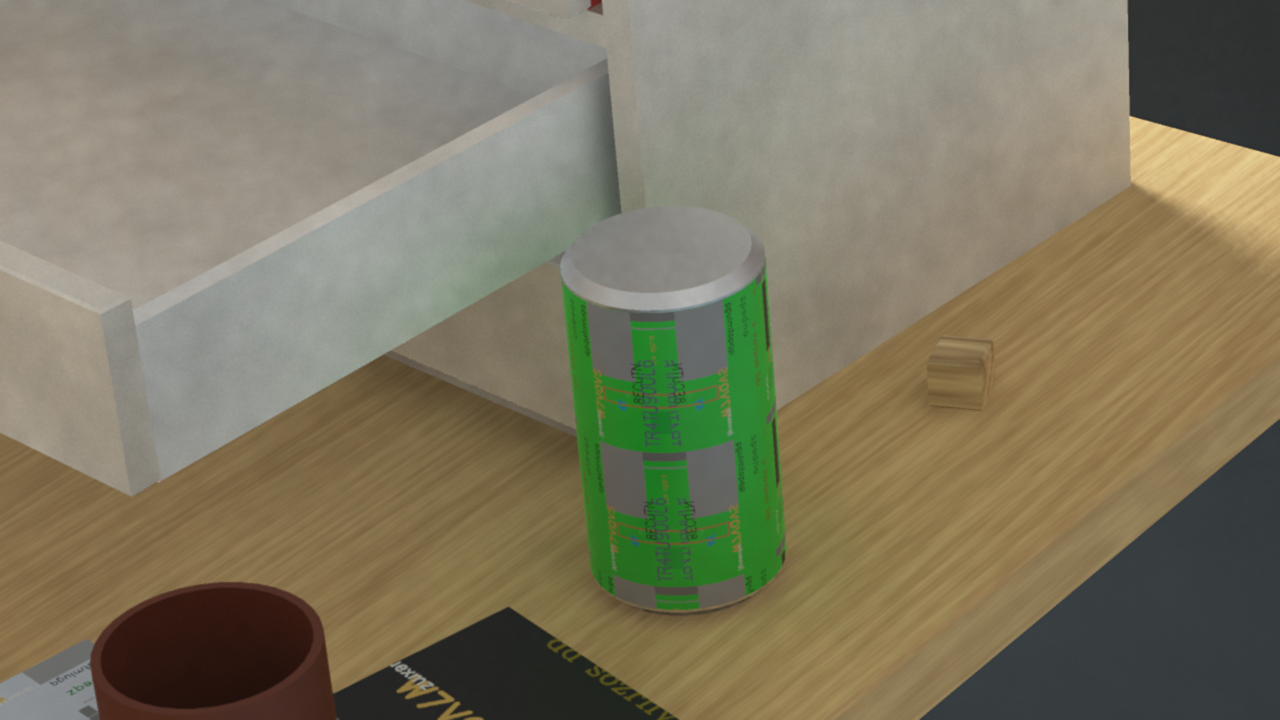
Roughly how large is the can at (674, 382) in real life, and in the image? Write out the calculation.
Physical span ≈ 13.4 cm
Edges: (657, 207), (697, 613)
Span in the image = sqrt((697 - 657)^2 + (613 - 207)^2) = 408 px
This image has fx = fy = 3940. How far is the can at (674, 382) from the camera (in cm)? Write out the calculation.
Distance from the camera = focal length * physical span / span in the image = 3940 * 13.4 / 408 = 129.4 cm
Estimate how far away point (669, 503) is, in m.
1.27
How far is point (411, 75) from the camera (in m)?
1.45
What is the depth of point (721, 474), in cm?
126.9
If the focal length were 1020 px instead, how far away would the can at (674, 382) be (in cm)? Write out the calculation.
Distance from the camera = focal length * physical span / span in the image = 1020 * 13.4 / 408 = 33.5 cm
